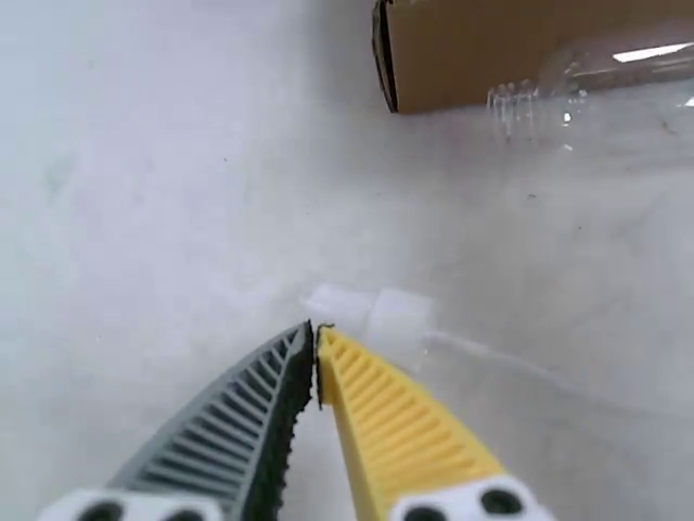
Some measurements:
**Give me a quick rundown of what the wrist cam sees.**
A gripper with one grey and one yellow ribbed finger points into view over a pale, whitish surface. A brown cardboard box and a clear bottle-like container sit at the upper right. Just past the fingertips there's a translucent white item with a thin strand trailing off to the right.

**So how far away from us is the point at (141, 164) in this picture? Roughly is fine.**
8 inches.

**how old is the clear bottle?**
Can't tell its age from a photo

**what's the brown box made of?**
Looks like cardboard

**State how much farther from the camera the surface at (136, 294) is than the surface at (409, 452). Roughly is fine.**
4 inches.

